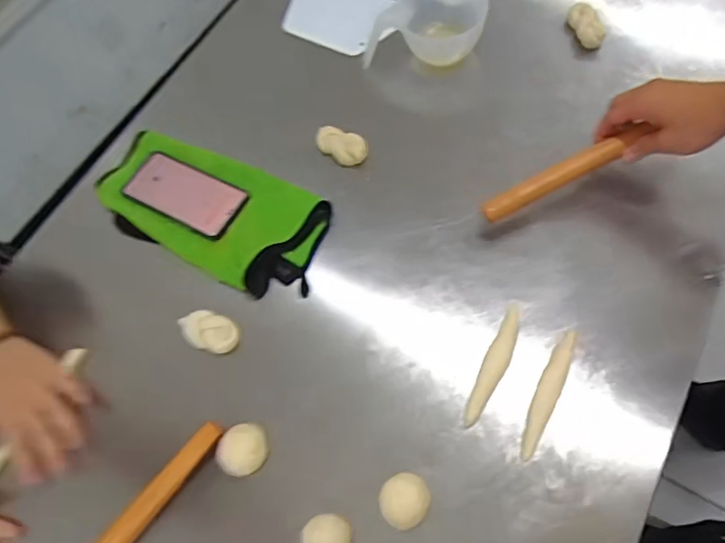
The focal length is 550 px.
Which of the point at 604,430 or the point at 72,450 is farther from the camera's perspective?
the point at 72,450

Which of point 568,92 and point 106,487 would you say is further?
point 568,92

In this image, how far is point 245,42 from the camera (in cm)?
76.7

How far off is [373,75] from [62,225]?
0.44m

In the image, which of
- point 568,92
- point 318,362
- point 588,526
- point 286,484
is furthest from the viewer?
point 568,92

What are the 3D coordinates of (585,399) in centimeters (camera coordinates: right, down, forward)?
(23.1, 13.3, 55.8)

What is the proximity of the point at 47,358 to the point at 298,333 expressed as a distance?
27.7 cm

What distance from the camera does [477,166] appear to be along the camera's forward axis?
2.317 feet

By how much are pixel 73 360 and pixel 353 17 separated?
0.58m

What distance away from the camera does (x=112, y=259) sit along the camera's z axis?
0.72 metres

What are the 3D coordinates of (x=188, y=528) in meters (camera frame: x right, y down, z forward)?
(-0.174, 0.259, 0.571)

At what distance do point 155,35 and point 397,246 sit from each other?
1068 mm

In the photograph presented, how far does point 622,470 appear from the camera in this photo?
0.52m

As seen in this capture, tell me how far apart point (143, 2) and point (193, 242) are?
2.915 feet

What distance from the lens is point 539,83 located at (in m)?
0.72

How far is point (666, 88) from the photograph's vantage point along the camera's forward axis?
1.845 ft

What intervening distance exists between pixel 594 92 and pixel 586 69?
50 millimetres

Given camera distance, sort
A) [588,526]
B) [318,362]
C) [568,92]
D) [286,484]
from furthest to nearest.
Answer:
[568,92]
[318,362]
[286,484]
[588,526]

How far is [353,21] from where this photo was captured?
79.7cm

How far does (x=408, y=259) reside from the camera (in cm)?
65.3

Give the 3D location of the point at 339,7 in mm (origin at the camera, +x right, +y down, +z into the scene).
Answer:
(-32, -375, 793)

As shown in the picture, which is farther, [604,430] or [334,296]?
[334,296]

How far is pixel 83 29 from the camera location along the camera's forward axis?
4.329 ft
